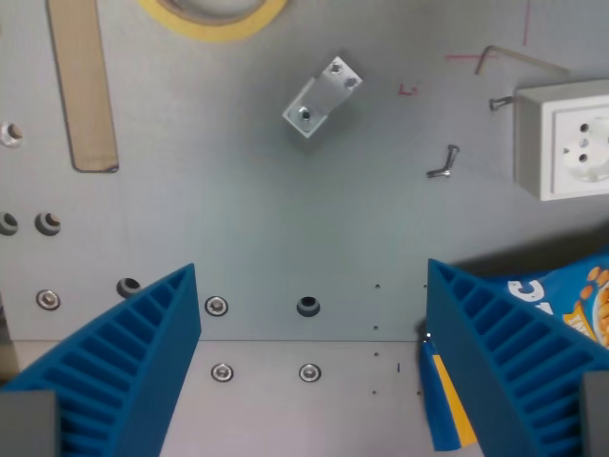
[request] Can you tell if the spot at pixel (97, 149) is more than 20 cm away from the camera?
(A) No (B) Yes
[reply] B
[request] In this picture, how far from the camera is the yellow tape roll at (214, 17)?
(A) 53.2 cm (B) 35.4 cm (C) 15.7 cm (D) 23.6 cm
[reply] B
[request] Of the white wall socket at (566, 138) and the grey metal table at (285, 219), which has the smaller depth?
(A) the grey metal table (B) the white wall socket
[reply] B
[request] The white wall socket at (566, 138) from the blue snack bag at (562, 305), distance?
(A) 7.7 cm (B) 5.0 cm (C) 11.7 cm (D) 17.7 cm
[reply] C
[request] Please determine how far apart the wooden strip at (81, 86) and the grey metal table at (285, 219) are.
(A) 53.1 cm (B) 16.1 cm (C) 29.2 cm
[reply] B
[request] How far away from the viewer does the wooden strip at (81, 86) sit?
(A) 37.8 cm (B) 65.7 cm
[reply] A
